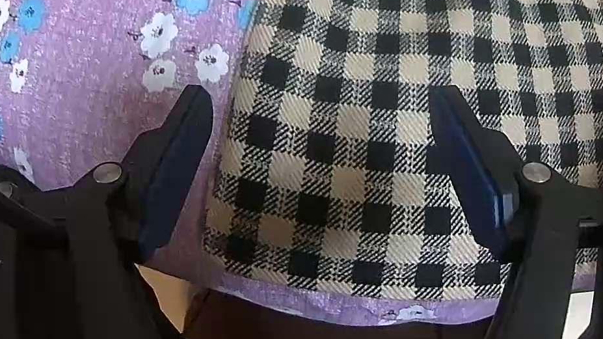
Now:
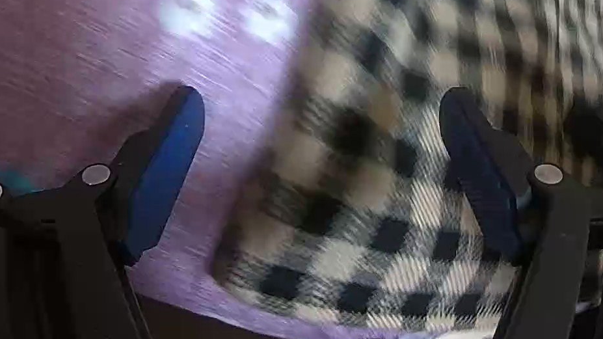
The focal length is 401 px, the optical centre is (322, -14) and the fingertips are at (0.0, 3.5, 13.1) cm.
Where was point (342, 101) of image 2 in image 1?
[255, 113]
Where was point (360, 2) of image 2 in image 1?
[264, 38]
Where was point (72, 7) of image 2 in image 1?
[92, 89]
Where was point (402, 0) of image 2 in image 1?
[305, 24]
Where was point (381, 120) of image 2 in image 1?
[290, 120]
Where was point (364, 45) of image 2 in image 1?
[270, 69]
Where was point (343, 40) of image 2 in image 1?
[253, 70]
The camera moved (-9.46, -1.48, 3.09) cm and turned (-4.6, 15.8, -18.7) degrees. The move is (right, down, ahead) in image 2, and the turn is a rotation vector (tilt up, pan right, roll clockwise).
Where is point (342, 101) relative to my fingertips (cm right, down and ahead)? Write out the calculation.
Match in image 1: (255, 113)
Lens distortion: small
With the camera's turn undone = (255, 113) rotated by (4.6, -15.8, 18.7) degrees = (101, 41)
Disparity in x = 101 − 342 = -241 px
Pixels from centre = 101 − 322 = -221 px
Depth = (focal length × move right − pixels from centre × move ahead) ÷ disparity = (401 × (-9.46) − (-221) × 3.09) ÷ (-241) = (-3793.46 − (-682.89)) ÷ (-241) = -3110.57 ÷ (-241) = 12.9 cm
Right of the camera = (x − centre x) × depth ÷ focal length = (342 − 322) × 12.9 ÷ 401 = 0.6 cm
Down from the camera = (y − centre y) × depth ÷ focal length = (101 − (-14)) × 12.9 ÷ 401 = 3.7 cm
From the fingertips = (right, down, depth) − fingertips = (0.6, 3.7, 12.9) − (0.0, 3.5, 13.1) = (0.6, 0.2, -0.2) cm
Between the fingers? yes
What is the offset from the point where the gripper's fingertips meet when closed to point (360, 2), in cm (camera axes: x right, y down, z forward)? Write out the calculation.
Match in image 1: (264, 38)
Lens distortion: small
With the camera's turn undone = (264, 38) rotated by (4.6, -15.8, 18.7) degrees = (136, -33)
Disparity in x = 136 − 360 = -224 px
Pixels from centre = 136 − 322 = -186 px
Depth = (focal length × move right − pixels from centre × move ahead) ÷ disparity = (401 × (-9.46) − (-186) × 3.09) ÷ (-224) = (-3793.46 − (-574.74)) ÷ (-224) = -3218.72 ÷ (-224) = 14.4 cm
Right of the camera = (x − centre x) × depth ÷ focal length = (360 − 322) × 14.4 ÷ 401 = 1.4 cm
Down from the camera = (y − centre y) × depth ÷ focal length = (2 − (-14)) × 14.4 ÷ 401 = 0.6 cm
From the fingertips = (right, down, depth) − fingertips = (1.4, 0.6, 14.4) − (0.0, 3.5, 13.1) = (1.4, -2.9, 1.3) cm
Between the fingers? no
